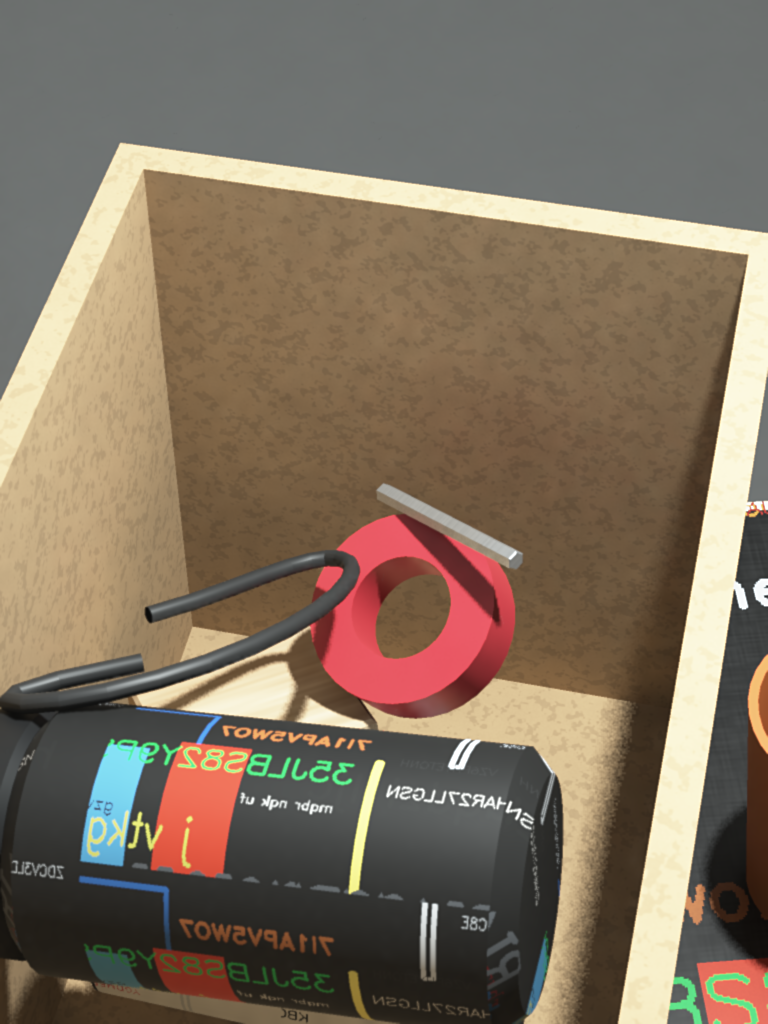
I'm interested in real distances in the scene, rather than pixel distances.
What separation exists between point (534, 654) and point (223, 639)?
116 millimetres

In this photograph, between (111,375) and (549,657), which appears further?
(549,657)

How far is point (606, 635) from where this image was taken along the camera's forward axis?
790 millimetres

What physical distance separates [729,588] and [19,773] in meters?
0.181

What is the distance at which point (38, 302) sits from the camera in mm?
2221

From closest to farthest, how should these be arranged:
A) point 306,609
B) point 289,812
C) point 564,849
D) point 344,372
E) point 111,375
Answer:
point 289,812, point 306,609, point 111,375, point 344,372, point 564,849

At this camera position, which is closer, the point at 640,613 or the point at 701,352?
the point at 701,352

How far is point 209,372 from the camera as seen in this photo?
0.735 metres

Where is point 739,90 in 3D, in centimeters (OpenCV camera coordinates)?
(38.0, -45.1, 243.5)

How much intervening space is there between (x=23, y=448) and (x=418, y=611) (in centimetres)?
23.1

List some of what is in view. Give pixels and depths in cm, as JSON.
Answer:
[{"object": "jar", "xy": [280, 862], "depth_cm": 53.2}]

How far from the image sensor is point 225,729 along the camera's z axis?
55.9cm

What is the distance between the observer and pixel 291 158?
2.364 metres

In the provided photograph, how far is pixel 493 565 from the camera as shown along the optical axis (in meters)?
0.682

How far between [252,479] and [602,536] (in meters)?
0.119

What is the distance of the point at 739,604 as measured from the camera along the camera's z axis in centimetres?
84.8

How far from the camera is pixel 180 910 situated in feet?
1.766

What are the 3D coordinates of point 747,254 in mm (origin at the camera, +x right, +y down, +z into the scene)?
(104, -73, 650)
